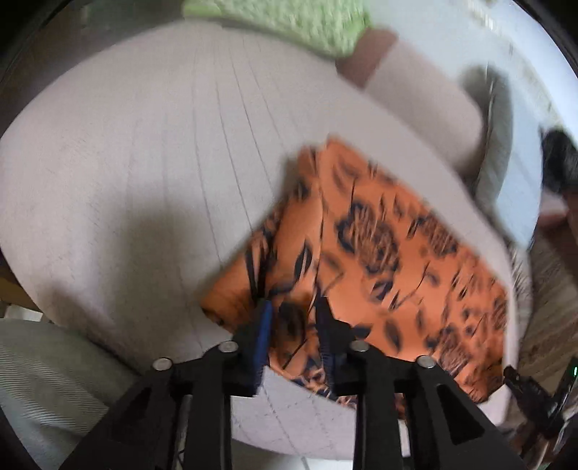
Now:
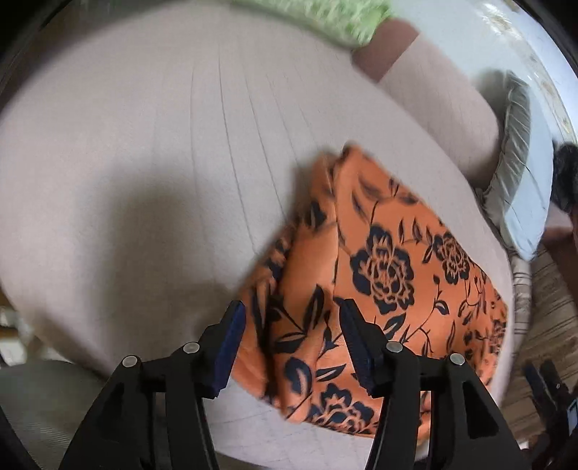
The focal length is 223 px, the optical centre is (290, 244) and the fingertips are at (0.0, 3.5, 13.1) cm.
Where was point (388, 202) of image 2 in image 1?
[368, 182]
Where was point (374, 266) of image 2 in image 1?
[359, 238]
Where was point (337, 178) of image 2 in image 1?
[320, 161]
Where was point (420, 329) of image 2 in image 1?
[411, 297]
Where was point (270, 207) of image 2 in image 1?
[263, 190]
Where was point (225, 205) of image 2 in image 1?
[224, 189]
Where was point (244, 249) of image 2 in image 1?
[241, 222]
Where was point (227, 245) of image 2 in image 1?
[225, 219]
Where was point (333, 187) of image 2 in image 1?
[317, 171]
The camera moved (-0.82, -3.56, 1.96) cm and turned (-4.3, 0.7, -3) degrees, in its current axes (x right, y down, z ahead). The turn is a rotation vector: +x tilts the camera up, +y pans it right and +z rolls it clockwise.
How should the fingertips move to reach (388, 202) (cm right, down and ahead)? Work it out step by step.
Match in image 1: (368, 182)
Lens distortion: small
Without the rotation = (368, 182) rotated by (4.3, -0.7, 3) degrees = (370, 168)
Shift in y = 168 - 202 = -34 px
Pixels from centre = 168 - 244 = -76 px
Depth = (focal length · move down - pixels from centre · move ahead) / shift = (223 · (-3.56) - (-76) · 1.96) / (-34) = (-793.88 - (-148.96)) / (-34) = -644.92 / (-34) = 19.0 cm
Right of the camera ≈ 9.2 cm
Down from the camera ≈ -3.9 cm
Offset = (right, down, depth) - fingertips = (9.2, -3.9, 19.0) - (0.0, 3.5, 13.1) = (9.2, -7.4, 5.9) cm
If I closed now, would that point be between the fingertips? no
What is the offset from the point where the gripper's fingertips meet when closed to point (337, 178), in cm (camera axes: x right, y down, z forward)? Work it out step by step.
Match in image 1: (320, 161)
Lens distortion: small
Without the rotation = (320, 161) rotated by (4.3, -0.7, 3) degrees = (323, 143)
Shift in y = 143 - 178 = -35 px
Pixels from centre = 143 - 244 = -101 px
Depth = (focal length · move down - pixels from centre · move ahead) / shift = (223 · (-3.56) - (-101) · 1.96) / (-35) = (-793.88 - (-197.96)) / (-35) = -595.92 / (-35) = 17.0 cm
Right of the camera ≈ 3.8 cm
Down from the camera ≈ -5.2 cm
Offset = (right, down, depth) - fingertips = (3.8, -5.2, 17.0) - (0.0, 3.5, 13.1) = (3.8, -8.7, 3.9) cm
If I closed now, would that point be between the fingertips? no
